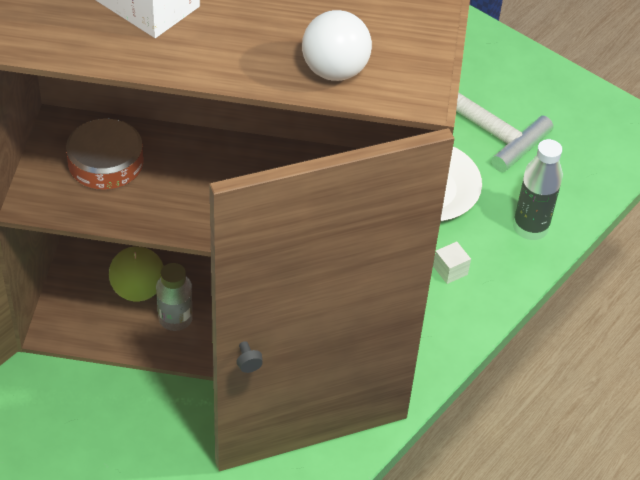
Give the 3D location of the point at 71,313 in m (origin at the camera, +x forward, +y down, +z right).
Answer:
(1.795, 0.092, -0.312)

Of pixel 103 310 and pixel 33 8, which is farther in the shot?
pixel 103 310

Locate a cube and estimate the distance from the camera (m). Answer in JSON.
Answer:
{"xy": [451, 262], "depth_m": 1.842}

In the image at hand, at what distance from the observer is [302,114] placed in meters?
1.64

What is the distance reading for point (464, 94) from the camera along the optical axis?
2.09m

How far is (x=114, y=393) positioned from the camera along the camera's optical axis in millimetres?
1731

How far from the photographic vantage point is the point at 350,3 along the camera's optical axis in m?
1.46

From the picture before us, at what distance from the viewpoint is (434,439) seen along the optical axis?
2.73 meters

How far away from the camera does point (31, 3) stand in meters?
1.44

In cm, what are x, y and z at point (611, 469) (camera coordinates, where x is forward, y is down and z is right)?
(270.9, 43.4, 55.2)

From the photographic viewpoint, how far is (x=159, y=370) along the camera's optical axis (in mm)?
1749

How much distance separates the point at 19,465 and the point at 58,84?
0.44m

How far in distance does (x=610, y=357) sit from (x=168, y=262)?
4.272ft

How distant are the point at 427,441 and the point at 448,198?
896 mm

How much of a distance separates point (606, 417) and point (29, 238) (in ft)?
4.72

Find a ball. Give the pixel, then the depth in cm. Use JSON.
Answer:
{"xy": [336, 45], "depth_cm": 133.9}

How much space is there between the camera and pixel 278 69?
54.96 inches

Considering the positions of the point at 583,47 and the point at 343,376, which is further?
the point at 583,47

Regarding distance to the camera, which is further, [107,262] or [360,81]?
[107,262]
